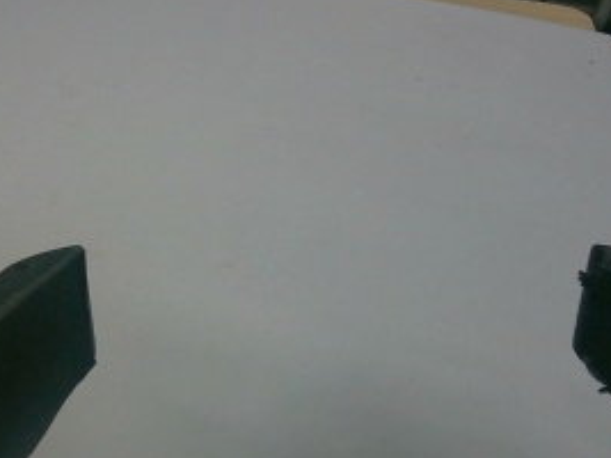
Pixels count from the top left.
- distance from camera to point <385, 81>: 0.327 m
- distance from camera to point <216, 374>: 0.180 m
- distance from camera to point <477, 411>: 0.177 m
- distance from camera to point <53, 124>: 0.280 m
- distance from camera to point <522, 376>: 0.187 m
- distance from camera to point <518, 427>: 0.174 m
